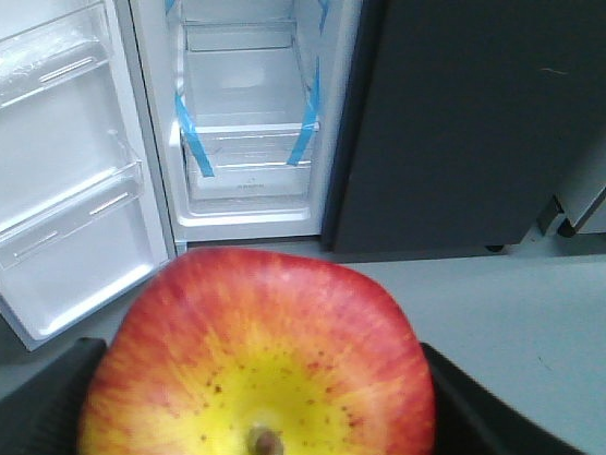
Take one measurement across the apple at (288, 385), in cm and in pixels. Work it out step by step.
Actual size ~ 6.0 cm
Edge pixels: (91, 385), (433, 385)
Apparent size = 433 - 91 = 342 px
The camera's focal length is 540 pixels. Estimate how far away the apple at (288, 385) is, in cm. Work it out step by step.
Depth = focal length * actual size / apparent size = 540 * 6.0 / 342 = 9.5 cm
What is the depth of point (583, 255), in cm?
135.2
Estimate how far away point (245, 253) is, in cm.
10.9
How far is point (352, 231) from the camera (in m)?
1.248
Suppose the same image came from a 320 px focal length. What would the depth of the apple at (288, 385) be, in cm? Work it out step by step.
Depth = focal length * actual size / apparent size = 320 * 6.0 / 342 = 5.6 cm
